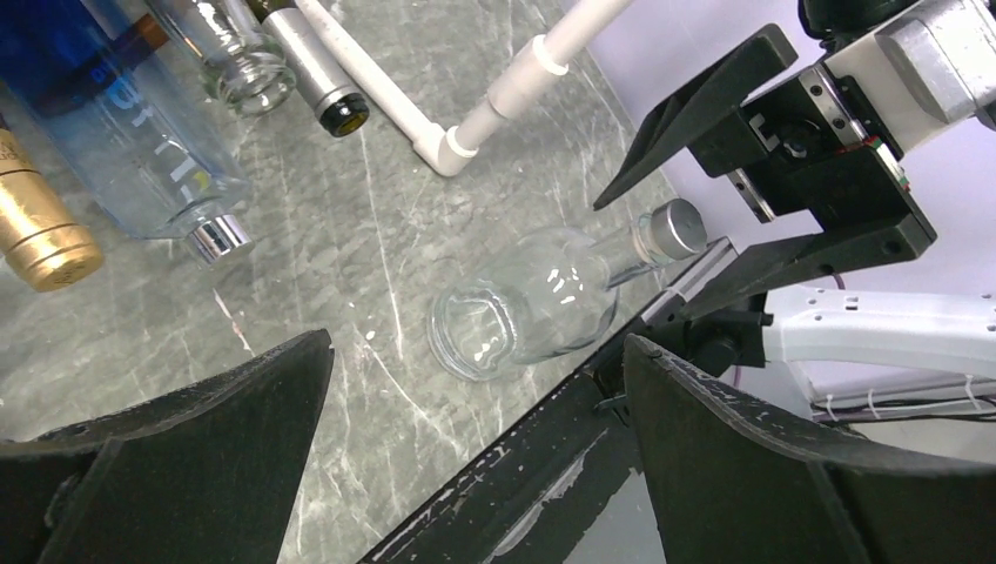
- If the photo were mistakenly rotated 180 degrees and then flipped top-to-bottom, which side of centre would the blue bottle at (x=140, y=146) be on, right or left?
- Right.
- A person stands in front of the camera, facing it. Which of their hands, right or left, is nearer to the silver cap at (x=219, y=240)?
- Right.
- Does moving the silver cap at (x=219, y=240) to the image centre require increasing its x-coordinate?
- Yes.
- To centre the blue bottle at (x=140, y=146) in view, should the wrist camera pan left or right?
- Left.
